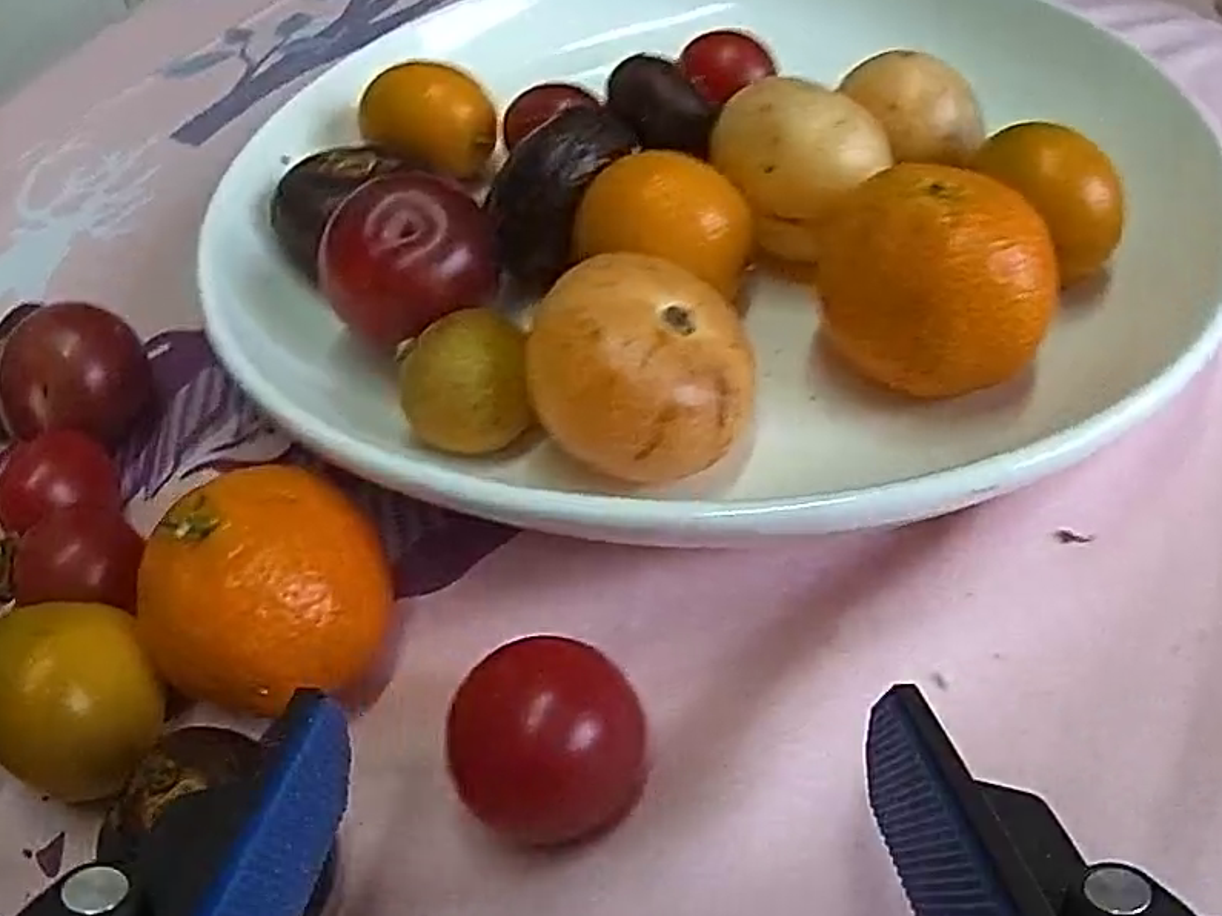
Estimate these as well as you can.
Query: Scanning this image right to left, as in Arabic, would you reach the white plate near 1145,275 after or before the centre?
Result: Before.
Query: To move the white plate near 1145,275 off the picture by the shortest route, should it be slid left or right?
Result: Right.
